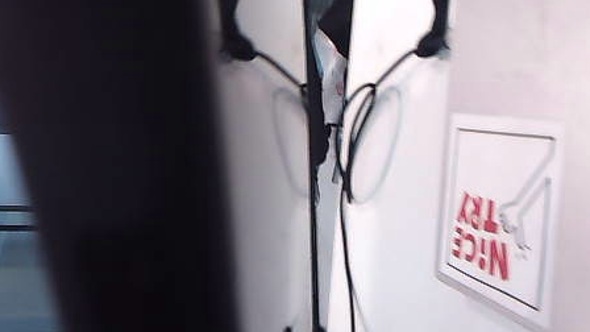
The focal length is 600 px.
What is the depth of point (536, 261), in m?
0.268
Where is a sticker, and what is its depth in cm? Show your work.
Position in the image: (505, 160)
Opposite edges: (492, 299), (508, 119)
Apparent size = sqrt((508 - 492)^2 + (299 - 119)^2) = 181 px
Real size: about 8.9 cm
Depth = focal length * real size / apparent size = 600 * 8.9 / 181 = 29.5 cm
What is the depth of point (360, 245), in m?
0.493
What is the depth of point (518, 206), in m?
0.281
